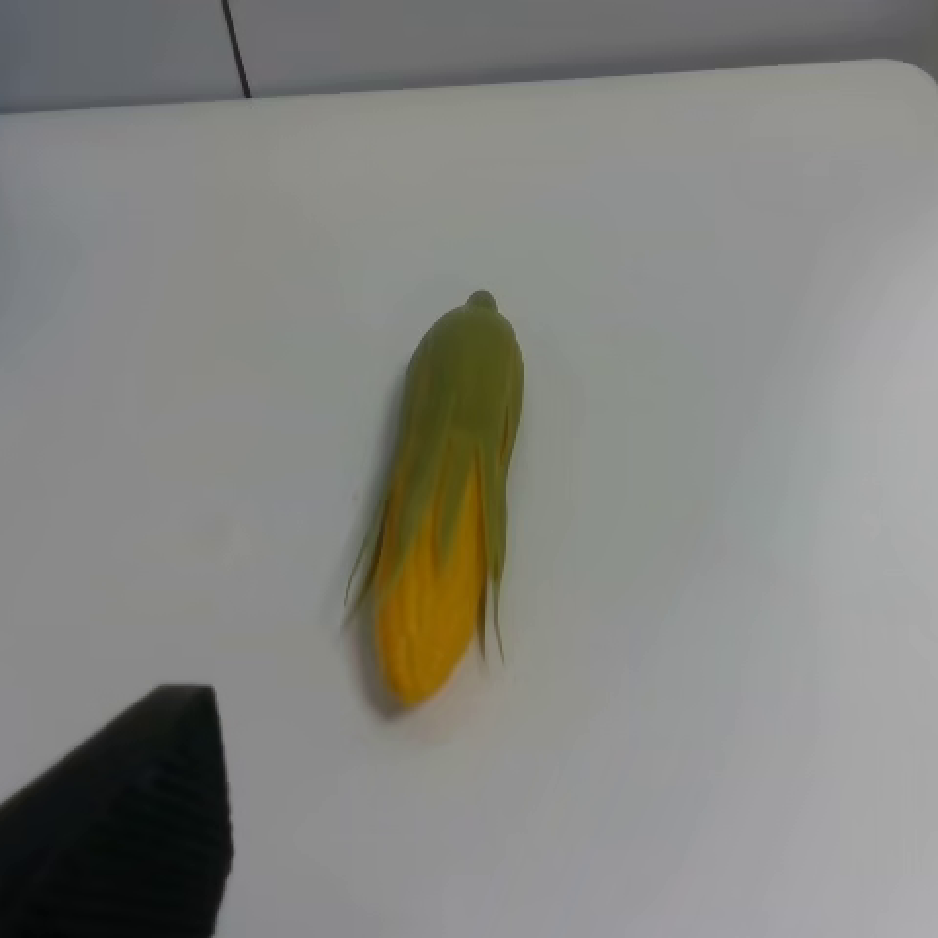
Tell the distance of the fingers tips to the cob at (x=444, y=499).
(1) 156 millimetres (2) 317 millimetres
Answer:
(2)
